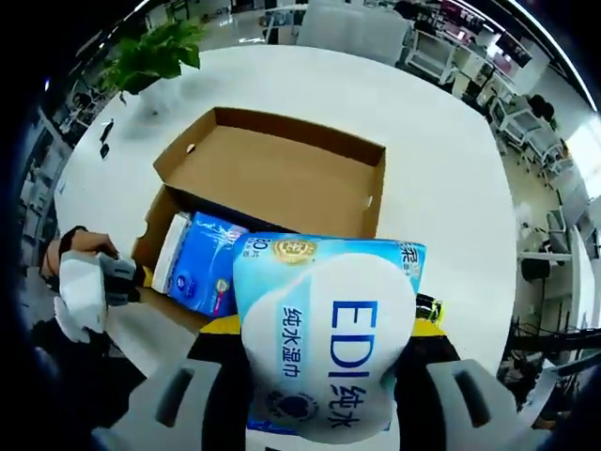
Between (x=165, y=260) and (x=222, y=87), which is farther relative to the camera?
(x=222, y=87)

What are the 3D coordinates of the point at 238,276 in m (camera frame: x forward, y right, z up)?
(0.079, -0.033, -0.020)

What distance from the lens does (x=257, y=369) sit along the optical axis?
69 millimetres

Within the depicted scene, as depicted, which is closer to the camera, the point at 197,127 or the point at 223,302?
the point at 223,302

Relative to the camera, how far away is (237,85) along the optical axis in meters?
0.452

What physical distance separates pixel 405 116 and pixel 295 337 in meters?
0.551

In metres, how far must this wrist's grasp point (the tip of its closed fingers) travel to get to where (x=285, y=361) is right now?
0.063

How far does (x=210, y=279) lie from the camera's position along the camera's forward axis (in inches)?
8.75

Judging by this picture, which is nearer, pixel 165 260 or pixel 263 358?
pixel 263 358

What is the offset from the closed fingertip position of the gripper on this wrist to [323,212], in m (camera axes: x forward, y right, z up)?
(0.105, 0.000, 0.075)

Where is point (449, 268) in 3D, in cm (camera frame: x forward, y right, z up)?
(29.6, 24.6, -7.1)

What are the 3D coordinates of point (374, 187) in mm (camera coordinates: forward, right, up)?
(250, 79, 55)

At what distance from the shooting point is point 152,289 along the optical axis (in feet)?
0.681

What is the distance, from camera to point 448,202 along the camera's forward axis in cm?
34.1

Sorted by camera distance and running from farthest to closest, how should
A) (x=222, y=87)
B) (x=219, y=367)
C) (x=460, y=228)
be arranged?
(x=222, y=87) → (x=460, y=228) → (x=219, y=367)

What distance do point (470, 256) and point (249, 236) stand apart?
0.407m

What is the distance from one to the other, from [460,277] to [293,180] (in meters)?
0.340

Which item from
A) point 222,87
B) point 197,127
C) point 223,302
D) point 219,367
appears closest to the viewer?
point 219,367

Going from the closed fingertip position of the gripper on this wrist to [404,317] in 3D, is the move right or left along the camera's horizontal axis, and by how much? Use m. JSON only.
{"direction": "right", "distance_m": 0.026}

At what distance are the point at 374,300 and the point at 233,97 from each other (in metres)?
0.589

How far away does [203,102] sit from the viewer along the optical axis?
16.73 inches

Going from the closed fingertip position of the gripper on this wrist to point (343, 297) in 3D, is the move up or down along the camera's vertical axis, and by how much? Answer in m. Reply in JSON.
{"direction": "up", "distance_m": 0.030}

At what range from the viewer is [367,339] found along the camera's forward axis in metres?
0.069

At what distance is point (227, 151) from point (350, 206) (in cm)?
20.2

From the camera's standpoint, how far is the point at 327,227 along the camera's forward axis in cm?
22.3

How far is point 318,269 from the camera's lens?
0.075 m

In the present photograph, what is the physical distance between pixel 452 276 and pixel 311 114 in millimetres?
451
